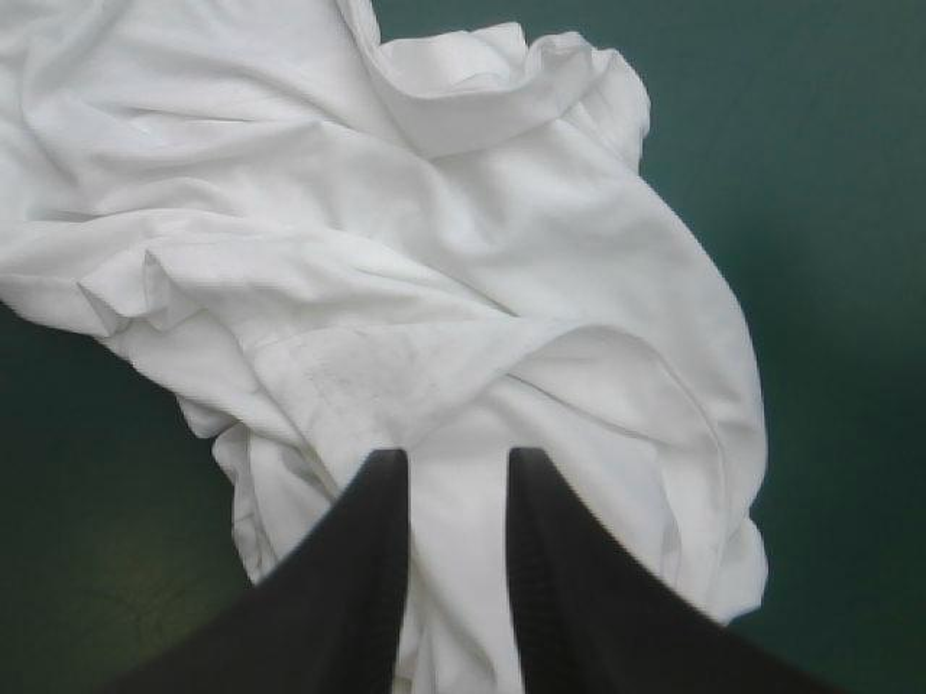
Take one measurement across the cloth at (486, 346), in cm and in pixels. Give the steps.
Actual span ≈ 25.7 cm
Edge pixels: (106, 346), (750, 346)
Span in pixels = 750 - 106 = 644 px
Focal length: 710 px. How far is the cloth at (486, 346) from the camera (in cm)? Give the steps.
Distance = focal length × actual span / span in pixels = 710 × 25.7 / 644 = 28.3 cm
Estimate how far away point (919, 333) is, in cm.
30.4
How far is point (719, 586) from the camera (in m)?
0.28
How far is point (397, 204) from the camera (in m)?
0.29
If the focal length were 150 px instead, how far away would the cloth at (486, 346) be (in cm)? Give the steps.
Distance = focal length × actual span / span in pixels = 150 × 25.7 / 644 = 6.0 cm
